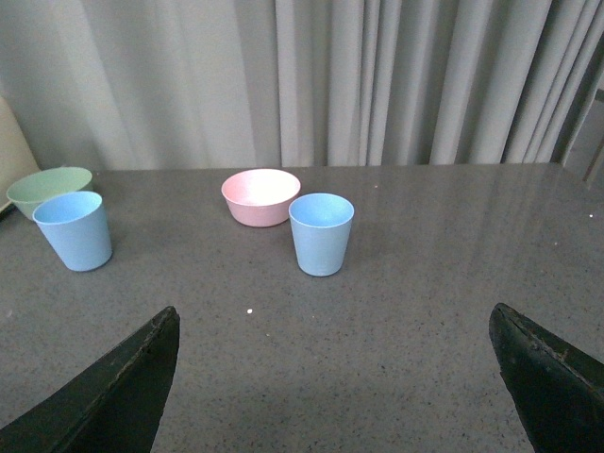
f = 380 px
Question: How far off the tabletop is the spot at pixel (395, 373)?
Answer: 0.0 cm

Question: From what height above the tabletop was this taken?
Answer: 30.2 cm

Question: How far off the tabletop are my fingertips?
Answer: 22.8 cm

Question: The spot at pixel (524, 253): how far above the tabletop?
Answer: 0.0 cm

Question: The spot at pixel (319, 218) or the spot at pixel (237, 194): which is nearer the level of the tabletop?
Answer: the spot at pixel (237, 194)

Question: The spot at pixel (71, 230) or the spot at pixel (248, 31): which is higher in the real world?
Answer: the spot at pixel (248, 31)

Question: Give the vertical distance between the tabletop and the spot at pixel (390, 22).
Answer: 25.8 cm

